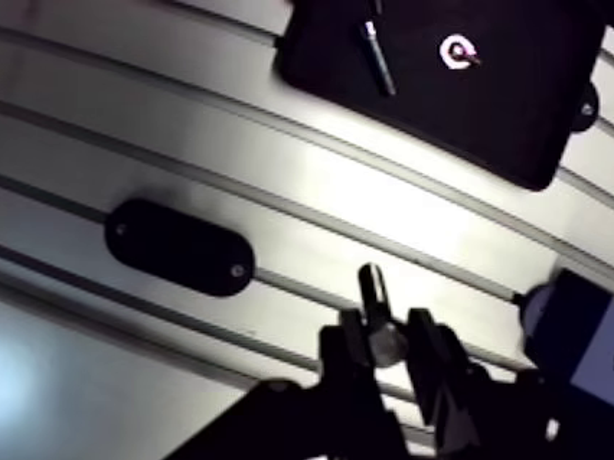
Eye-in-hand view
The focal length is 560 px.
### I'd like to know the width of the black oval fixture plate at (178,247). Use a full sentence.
Edge to edge, the black oval fixture plate at (178,247) spans 4.3 centimetres.

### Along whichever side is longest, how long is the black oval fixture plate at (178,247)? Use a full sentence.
Physically, the black oval fixture plate at (178,247) is about 10.4 centimetres in length.

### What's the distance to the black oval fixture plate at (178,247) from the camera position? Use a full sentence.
The black oval fixture plate at (178,247) has a depth from the camera of 35.6 centimetres.

